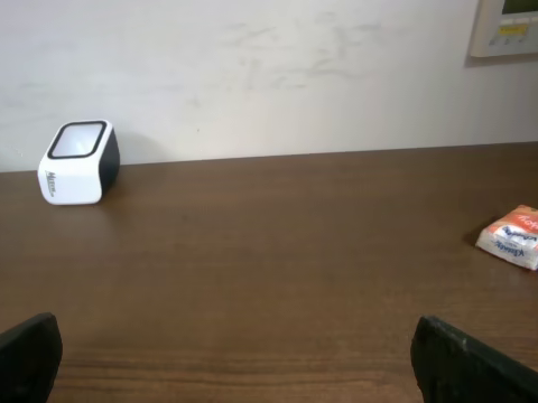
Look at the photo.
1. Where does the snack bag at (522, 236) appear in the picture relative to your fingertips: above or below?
above
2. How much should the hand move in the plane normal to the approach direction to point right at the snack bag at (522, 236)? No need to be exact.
right by 0.27 meters; down by 0.10 meters
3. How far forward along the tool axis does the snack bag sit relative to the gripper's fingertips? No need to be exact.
about 0.23 meters
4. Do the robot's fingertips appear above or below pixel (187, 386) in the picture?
above
